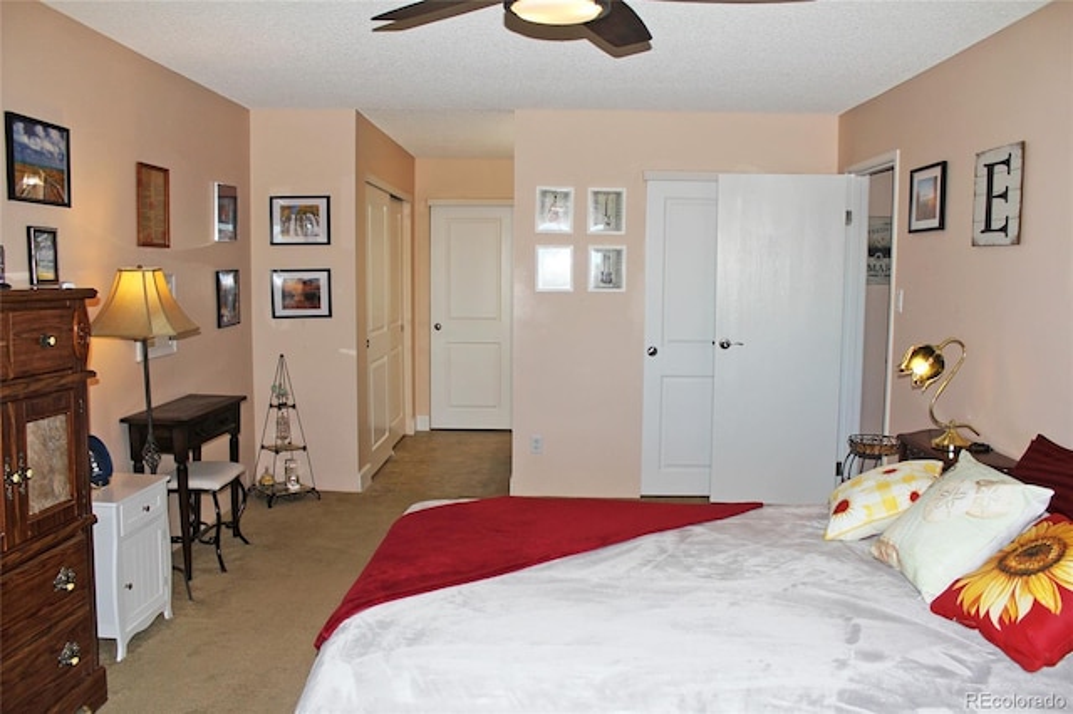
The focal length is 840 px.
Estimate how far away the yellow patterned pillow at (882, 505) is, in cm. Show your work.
Endpoints: (826, 525), (942, 471)
Real size ~ 40.5 cm
Apparent size = sqrt((942 - 826)**2 + (525 - 471)**2) = 128 px
Depth = focal length * real size / apparent size = 840 * 40.5 / 128 = 265.8 cm
